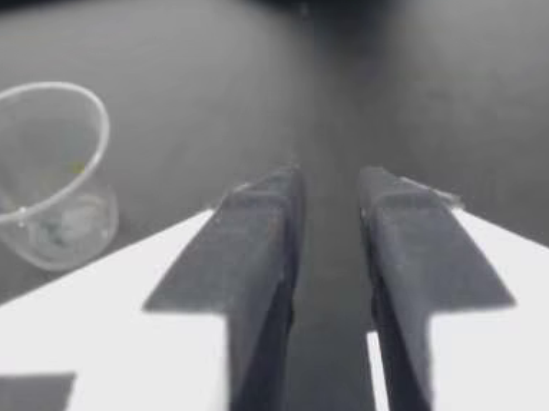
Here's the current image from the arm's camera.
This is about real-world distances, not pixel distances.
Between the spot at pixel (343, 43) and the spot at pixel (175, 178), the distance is 14 cm.
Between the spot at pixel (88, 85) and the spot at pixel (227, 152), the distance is 12 cm.
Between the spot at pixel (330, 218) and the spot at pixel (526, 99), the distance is 13 cm.
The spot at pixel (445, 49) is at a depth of 55 cm.
